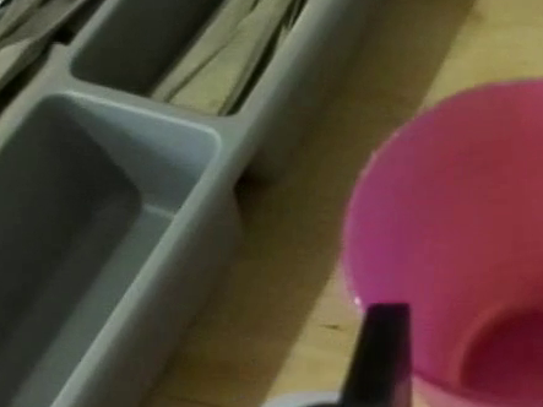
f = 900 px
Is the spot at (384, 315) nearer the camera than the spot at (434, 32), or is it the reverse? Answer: the spot at (384, 315)
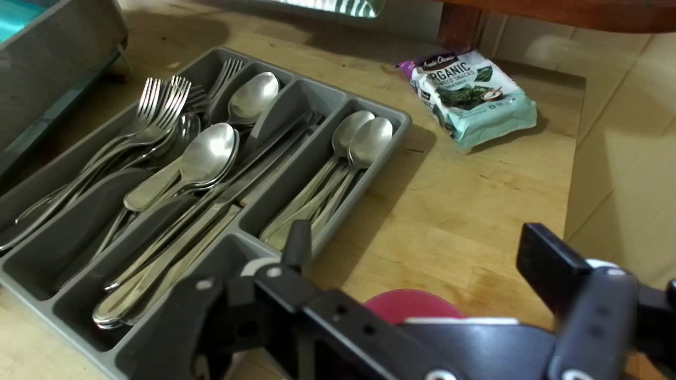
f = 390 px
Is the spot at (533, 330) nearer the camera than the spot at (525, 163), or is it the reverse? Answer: the spot at (533, 330)
